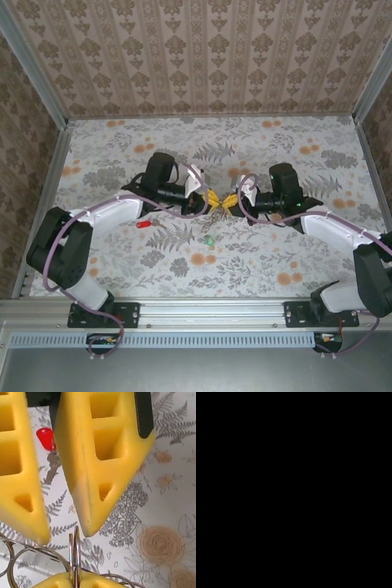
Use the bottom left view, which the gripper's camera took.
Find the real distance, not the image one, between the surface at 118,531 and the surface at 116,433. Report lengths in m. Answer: Approx. 0.194 meters
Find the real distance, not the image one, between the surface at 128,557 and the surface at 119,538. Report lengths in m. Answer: Approx. 0.020 meters
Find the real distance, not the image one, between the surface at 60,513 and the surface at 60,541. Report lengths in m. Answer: Approx. 0.032 meters
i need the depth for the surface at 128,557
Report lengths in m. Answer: Approx. 0.262 meters
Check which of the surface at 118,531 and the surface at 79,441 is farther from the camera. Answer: The surface at 118,531
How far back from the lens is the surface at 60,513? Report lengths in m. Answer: Approx. 0.291 meters
